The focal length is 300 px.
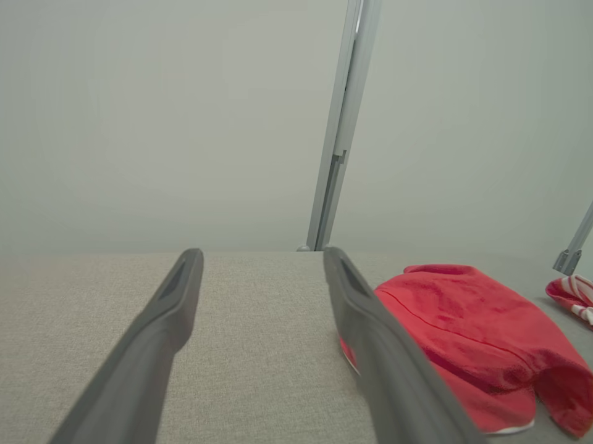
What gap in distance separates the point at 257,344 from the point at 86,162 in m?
0.552

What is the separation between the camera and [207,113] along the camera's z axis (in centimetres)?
63.3

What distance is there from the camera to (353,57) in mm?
705

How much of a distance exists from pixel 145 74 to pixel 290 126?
31.5 centimetres

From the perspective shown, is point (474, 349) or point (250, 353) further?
point (250, 353)

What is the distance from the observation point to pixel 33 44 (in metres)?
0.489

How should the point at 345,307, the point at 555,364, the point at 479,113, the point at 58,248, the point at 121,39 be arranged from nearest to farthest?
the point at 345,307, the point at 555,364, the point at 121,39, the point at 58,248, the point at 479,113

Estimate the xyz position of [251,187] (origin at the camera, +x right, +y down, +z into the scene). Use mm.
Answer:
(-109, -82, 727)

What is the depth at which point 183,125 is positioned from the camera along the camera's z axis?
62.6 cm

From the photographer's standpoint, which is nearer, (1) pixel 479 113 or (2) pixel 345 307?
(2) pixel 345 307

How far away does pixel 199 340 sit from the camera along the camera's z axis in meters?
0.275

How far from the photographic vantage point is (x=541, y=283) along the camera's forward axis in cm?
52.2

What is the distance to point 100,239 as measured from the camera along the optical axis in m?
0.650

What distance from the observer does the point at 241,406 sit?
223mm

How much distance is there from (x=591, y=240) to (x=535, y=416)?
125.6 centimetres

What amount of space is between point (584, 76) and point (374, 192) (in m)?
0.685

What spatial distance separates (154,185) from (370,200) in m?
0.557

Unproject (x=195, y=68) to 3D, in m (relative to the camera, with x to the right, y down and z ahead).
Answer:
(-0.200, -0.306, 0.596)

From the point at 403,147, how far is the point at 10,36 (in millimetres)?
853

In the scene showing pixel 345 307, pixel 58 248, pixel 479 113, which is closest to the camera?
pixel 345 307

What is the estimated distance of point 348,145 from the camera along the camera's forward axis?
30.56 inches

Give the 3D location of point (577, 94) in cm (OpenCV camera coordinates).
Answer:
(80.2, -36.6, 91.1)
